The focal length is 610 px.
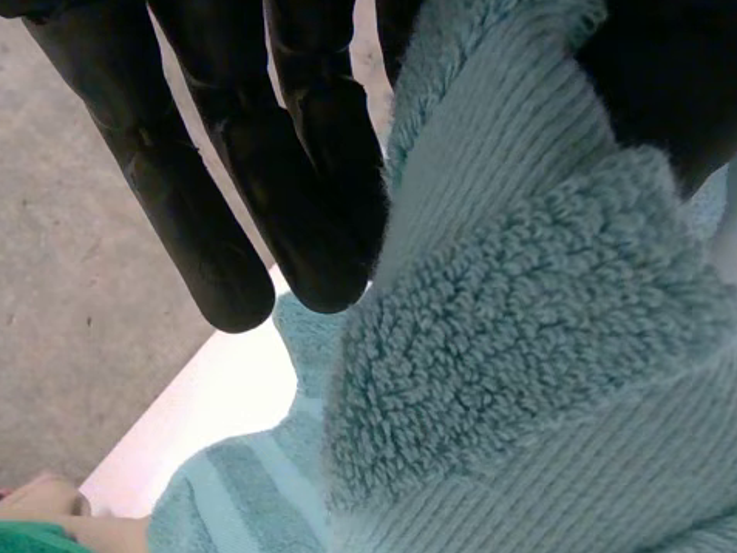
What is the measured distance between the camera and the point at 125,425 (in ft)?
2.031

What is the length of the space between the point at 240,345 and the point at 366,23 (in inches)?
15.87

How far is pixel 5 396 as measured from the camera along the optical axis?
1.877 feet

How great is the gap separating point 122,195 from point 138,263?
0.222 feet

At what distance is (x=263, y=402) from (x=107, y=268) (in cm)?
28.0

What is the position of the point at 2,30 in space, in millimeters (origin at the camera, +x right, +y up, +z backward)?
(-322, 217, -562)

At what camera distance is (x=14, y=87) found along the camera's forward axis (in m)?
0.567

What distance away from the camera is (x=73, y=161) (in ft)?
1.937

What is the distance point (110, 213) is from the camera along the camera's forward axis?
23.87 inches

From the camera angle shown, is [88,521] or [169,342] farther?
[169,342]

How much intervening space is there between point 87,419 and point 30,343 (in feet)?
0.299

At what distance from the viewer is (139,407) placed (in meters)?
0.624

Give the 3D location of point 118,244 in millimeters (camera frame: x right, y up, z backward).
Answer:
(-246, 30, -611)

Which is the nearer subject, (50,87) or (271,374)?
(271,374)

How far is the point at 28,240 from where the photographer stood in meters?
0.576

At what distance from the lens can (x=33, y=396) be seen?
582 mm

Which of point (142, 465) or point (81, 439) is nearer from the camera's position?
point (142, 465)
